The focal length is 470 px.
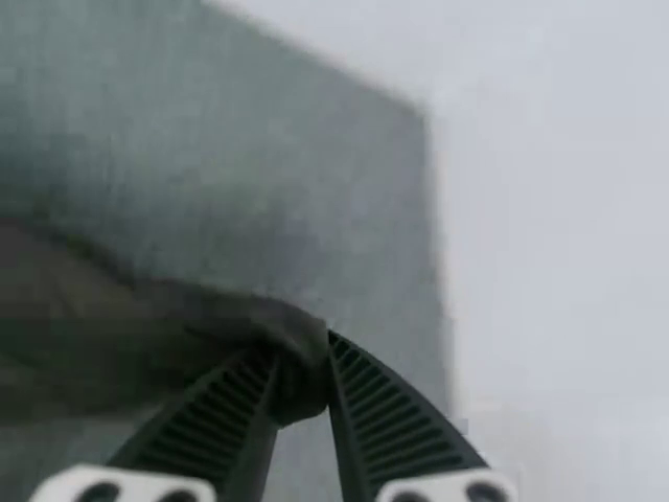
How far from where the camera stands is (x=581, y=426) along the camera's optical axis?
0.410 meters

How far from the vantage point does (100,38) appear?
1.202ft

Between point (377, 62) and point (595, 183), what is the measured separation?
28.9 cm

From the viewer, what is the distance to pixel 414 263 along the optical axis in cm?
52.5

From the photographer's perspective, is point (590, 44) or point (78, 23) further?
point (590, 44)

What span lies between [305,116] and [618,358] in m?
0.360

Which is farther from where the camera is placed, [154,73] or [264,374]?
[154,73]

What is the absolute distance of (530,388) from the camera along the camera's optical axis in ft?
1.490

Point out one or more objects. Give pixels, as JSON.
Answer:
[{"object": "shirt", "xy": [127, 325]}]

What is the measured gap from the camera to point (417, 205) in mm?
551

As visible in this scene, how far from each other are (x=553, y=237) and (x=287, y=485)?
32.6 cm

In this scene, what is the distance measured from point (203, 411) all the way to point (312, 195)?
37.8 cm

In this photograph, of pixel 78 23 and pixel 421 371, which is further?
pixel 421 371

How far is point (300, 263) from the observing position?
431 mm

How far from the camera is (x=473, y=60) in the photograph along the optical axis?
56.0 cm

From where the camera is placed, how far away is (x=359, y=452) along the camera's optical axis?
88 mm

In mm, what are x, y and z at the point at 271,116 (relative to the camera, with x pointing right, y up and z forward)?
(-70, 130, 453)

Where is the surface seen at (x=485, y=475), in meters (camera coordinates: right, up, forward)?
(0.022, -0.035, 0.074)
